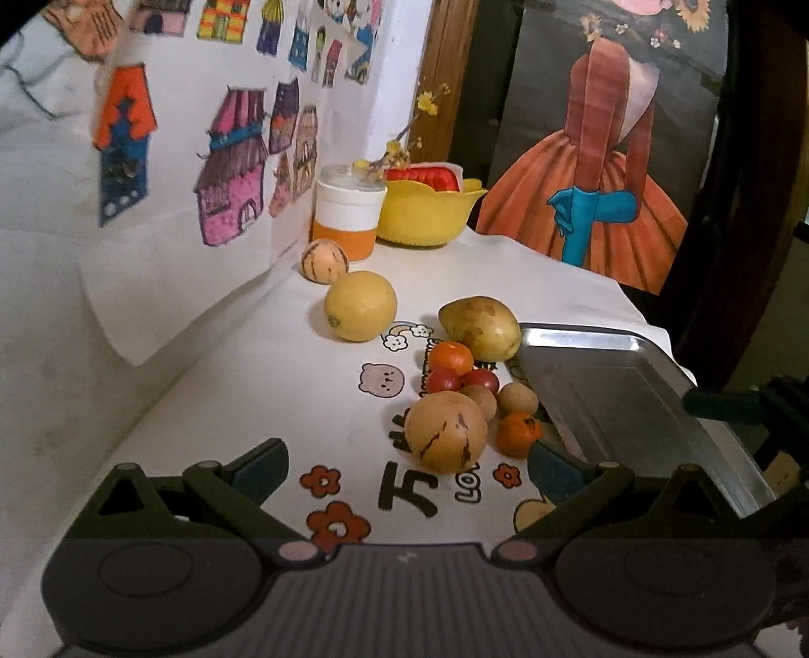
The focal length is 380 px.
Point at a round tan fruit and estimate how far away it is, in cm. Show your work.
Position in the image: (445, 425)
Endpoints: (420, 400), (474, 463)
Span in the image = sqrt((474 - 420)**2 + (463 - 400)**2) = 83 px
Real span ~ 4.5 cm
Depth = focal length * real span / span in the image = 380 * 4.5 / 83 = 20.6 cm
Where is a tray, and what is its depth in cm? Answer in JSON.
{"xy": [611, 392], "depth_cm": 30.0}
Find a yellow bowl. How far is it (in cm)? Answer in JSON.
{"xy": [417, 215], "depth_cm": 46.5}
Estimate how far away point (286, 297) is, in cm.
33.7
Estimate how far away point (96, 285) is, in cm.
13.1
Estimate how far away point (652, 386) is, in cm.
31.5
